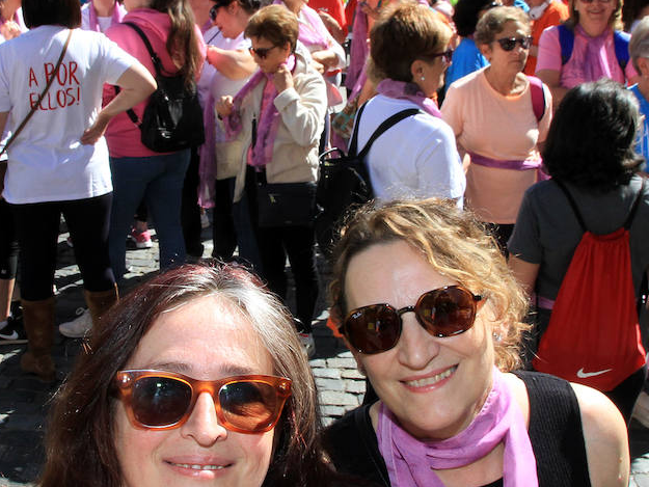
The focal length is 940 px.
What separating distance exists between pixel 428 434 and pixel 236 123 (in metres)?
3.53

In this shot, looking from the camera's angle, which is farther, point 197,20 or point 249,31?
point 197,20

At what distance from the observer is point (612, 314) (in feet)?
10.8

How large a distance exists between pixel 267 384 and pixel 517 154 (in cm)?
324

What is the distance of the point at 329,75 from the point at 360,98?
2.93 feet

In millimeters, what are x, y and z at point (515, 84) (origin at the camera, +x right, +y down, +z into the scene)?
(920, -769, 4586)

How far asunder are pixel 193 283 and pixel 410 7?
2.65 m

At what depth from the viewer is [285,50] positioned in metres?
4.62

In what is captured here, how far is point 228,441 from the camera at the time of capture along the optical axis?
152 cm

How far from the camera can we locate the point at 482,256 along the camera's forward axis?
78.7 inches

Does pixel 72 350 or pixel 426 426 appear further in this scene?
pixel 72 350

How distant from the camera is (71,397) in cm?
165

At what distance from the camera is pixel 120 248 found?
210 inches

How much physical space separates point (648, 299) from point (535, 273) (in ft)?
1.83

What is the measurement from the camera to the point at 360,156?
397 centimetres

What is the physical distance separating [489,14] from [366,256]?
109 inches

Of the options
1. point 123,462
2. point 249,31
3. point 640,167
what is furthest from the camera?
point 249,31

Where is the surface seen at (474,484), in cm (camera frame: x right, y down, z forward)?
(30, 48, 189)

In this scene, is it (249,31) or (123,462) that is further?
(249,31)

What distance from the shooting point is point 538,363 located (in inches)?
133

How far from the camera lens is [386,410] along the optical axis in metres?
1.96

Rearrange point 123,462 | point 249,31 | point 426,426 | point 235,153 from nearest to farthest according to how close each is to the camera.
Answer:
point 123,462, point 426,426, point 249,31, point 235,153

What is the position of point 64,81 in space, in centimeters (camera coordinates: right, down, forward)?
(-123, -77, 436)
